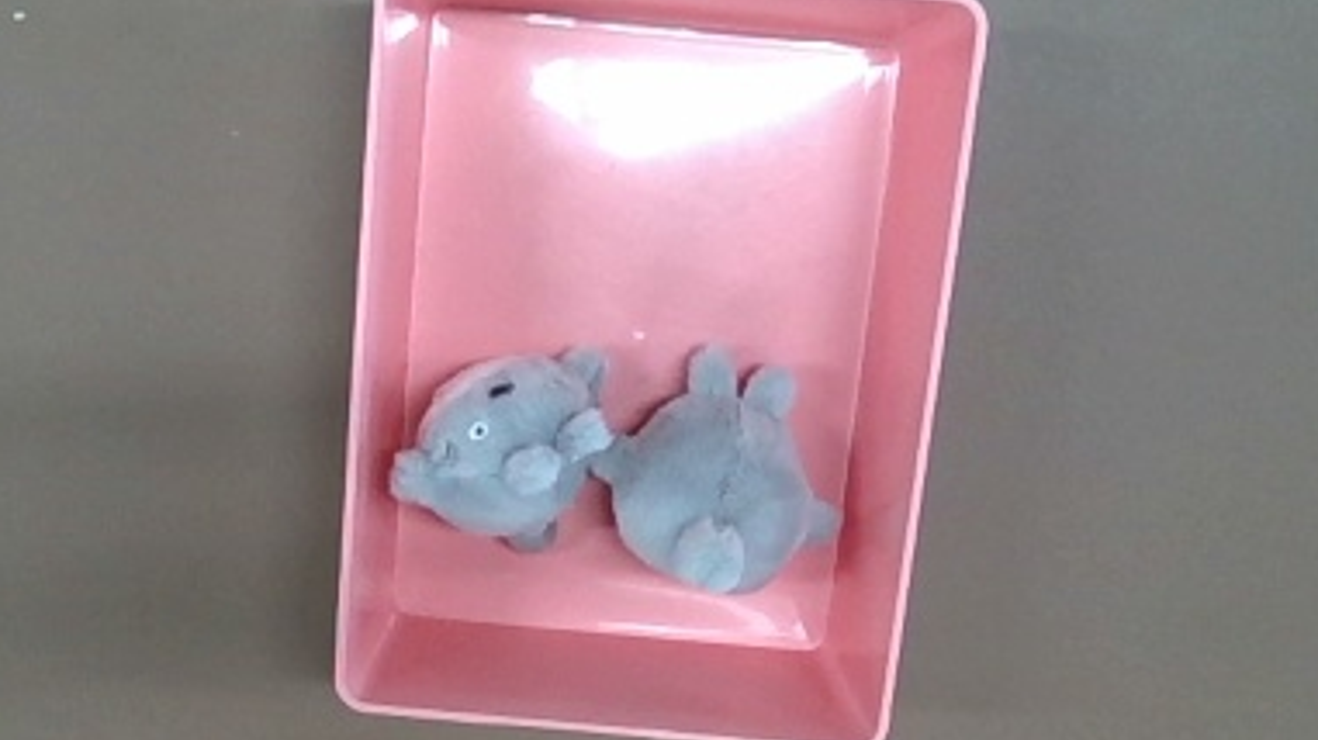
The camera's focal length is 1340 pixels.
[request] From the pink bin at pixel 648,164 to the plush toy at pixel 517,430: what is the 3D move in camera-relative left/right, up/down and forward/back? Measure in millimetres.
[reply] 61 left; 126 down; 46 back
[request] Does the plush toy have a width larger than 50mm? Answer yes or no.
[reply] yes
